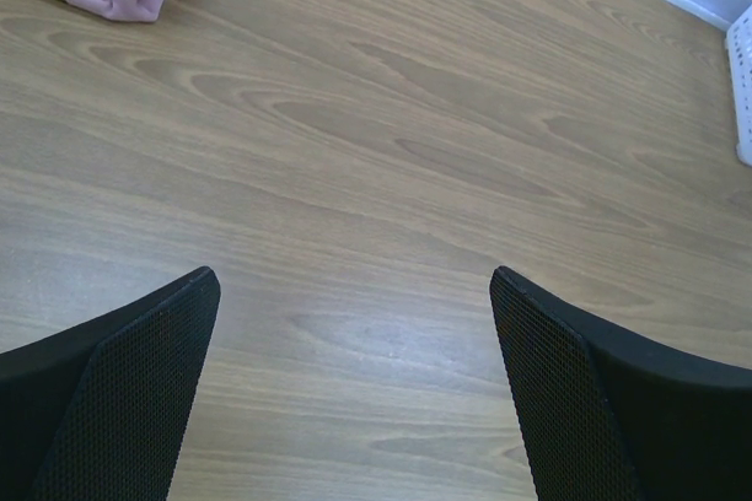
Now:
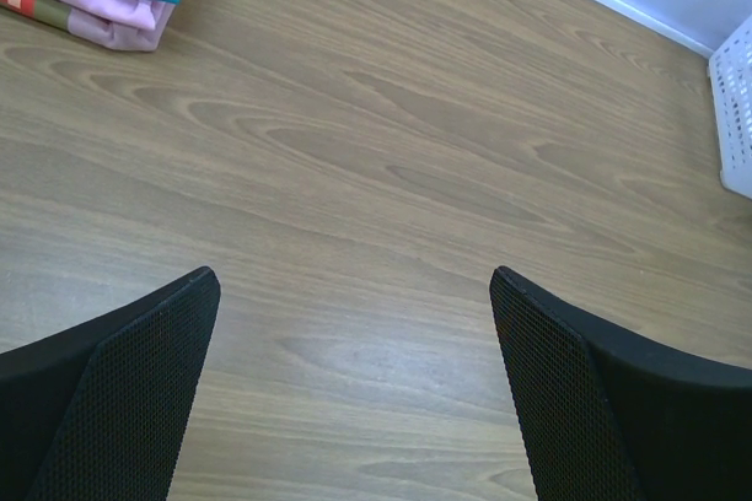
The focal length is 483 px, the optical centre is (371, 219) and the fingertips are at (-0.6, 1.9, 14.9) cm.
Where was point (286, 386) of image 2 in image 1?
[297, 363]
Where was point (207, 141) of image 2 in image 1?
[211, 115]
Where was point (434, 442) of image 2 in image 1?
[446, 418]
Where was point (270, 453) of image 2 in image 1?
[282, 430]
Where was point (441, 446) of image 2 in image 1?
[454, 422]
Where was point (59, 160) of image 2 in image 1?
[60, 134]
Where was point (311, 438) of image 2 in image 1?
[323, 415]
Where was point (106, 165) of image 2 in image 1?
[108, 139]
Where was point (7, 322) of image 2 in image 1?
[13, 300]
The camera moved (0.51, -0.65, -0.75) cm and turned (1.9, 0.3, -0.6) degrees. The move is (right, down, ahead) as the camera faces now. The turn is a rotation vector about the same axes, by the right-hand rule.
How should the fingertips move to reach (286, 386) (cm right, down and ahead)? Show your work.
Match in image 1: (297, 363)
Lens distortion: small
Without the rotation = (297, 363) rotated by (-1.9, -0.3, 0.6) degrees = (292, 380)
Shift in x = 292 - 286 = 6 px, too small to triangulate
Depth ~ 30.1 cm
Right of the camera = (x - centre x) * depth / focal length = (286 - 371) * 30.1 / 483 = -5.3 cm
Down from the camera = (y - centre y) * depth / focal length = (386 - 219) * 30.1 / 483 = 10.4 cm
Offset = (right, down, depth) - fingertips = (-5.3, 10.4, 30.1) - (-0.6, 1.9, 14.9) = (-4.7, 8.5, 15.2) cm
Between the fingers? no
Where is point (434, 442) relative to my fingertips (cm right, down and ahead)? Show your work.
Match in image 1: (446, 418)
Lens distortion: small
Without the rotation = (446, 418) rotated by (-1.9, -0.3, 0.6) degrees = (442, 438)
Shift in x = 442 - 434 = 8 px, too small to triangulate
Depth ~ 32.5 cm
Right of the camera ~ 4.2 cm
Down from the camera ~ 15.2 cm
Offset = (right, down, depth) - fingertips = (4.2, 15.2, 32.5) - (-0.6, 1.9, 14.9) = (4.8, 13.3, 17.6) cm
Between the fingers? no
